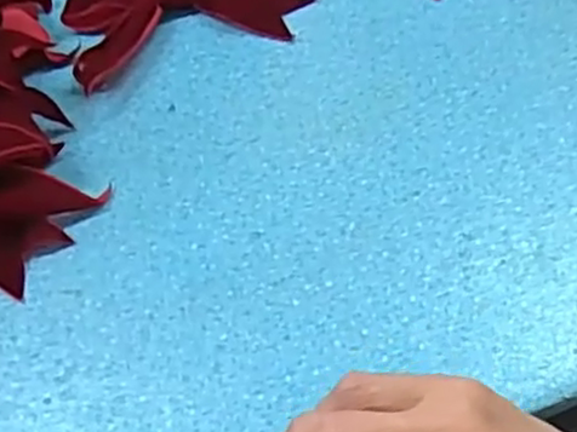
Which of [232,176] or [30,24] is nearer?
[232,176]

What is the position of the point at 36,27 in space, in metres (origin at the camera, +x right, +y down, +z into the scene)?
(-0.139, -0.104, 0.467)

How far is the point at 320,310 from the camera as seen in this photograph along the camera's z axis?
1.178 feet

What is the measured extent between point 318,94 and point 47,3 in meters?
0.182

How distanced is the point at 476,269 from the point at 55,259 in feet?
0.670

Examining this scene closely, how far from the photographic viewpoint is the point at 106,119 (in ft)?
1.459

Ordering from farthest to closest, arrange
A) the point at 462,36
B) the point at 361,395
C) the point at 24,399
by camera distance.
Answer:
the point at 462,36
the point at 24,399
the point at 361,395

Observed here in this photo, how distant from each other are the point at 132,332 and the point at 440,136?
183 millimetres

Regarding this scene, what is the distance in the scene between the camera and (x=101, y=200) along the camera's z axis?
0.409 metres

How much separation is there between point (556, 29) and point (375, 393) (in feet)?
0.963

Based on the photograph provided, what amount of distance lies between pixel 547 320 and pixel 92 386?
20.5cm

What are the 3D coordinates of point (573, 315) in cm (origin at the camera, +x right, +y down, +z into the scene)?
(12.8, 4.4, 33.8)

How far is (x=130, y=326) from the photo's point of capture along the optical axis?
369 millimetres

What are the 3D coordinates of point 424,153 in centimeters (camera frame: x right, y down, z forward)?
(7.1, -3.2, 40.4)

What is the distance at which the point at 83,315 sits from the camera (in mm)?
375

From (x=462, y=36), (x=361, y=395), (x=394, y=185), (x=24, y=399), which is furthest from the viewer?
(x=462, y=36)

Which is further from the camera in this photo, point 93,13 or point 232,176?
point 93,13

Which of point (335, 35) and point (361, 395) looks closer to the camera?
point (361, 395)

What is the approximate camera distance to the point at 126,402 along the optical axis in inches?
13.65

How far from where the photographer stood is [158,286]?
37.8cm

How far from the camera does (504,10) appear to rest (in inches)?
17.93

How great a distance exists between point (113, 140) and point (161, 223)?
0.063m

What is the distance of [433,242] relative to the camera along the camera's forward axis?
0.371m
